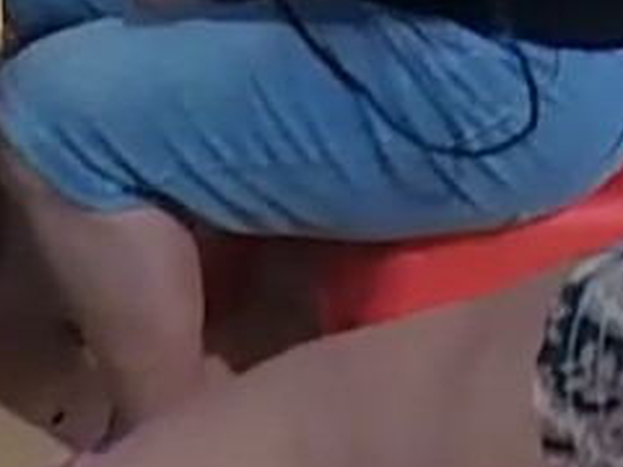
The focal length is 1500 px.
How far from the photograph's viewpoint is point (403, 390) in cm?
34.2

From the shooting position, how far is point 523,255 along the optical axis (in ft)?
3.960

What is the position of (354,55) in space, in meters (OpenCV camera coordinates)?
(0.029, -0.124, 1.059)

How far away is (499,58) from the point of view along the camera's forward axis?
1047 millimetres

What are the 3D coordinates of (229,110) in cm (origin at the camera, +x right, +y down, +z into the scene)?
(-5.7, -8.6, 105.1)

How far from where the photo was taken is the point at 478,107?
1044 millimetres

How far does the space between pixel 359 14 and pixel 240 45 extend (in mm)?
88

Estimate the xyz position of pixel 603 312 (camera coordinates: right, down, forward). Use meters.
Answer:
(0.058, 0.016, 0.319)

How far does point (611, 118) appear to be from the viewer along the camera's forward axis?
110.3cm

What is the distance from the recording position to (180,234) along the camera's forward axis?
1122 mm

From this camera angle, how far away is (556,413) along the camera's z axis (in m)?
0.317

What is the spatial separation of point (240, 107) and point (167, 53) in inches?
2.61

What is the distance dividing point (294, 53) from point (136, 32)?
113mm

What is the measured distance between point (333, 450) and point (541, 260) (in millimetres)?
897

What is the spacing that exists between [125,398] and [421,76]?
14.64 inches

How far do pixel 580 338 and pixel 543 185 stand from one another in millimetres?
800

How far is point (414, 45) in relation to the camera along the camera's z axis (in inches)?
42.08

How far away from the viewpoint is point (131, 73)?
1055 mm
